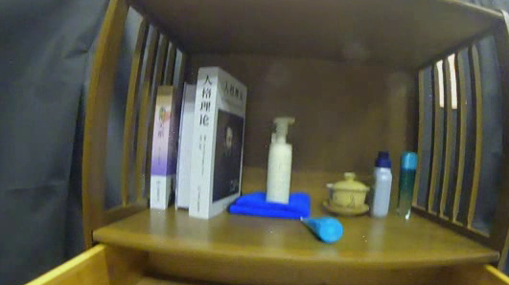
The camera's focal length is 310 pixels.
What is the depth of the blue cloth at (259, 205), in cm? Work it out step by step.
True span ~ 13.9 cm
Opposite edges: (230, 205), (310, 205)
Span in the image = 310 - 230 = 80 px
Distance = focal length * true span / span in the image = 310 * 13.9 / 80 = 53.9 cm
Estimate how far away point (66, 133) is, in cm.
82.5
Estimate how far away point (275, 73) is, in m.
0.66
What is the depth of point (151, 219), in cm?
44.3
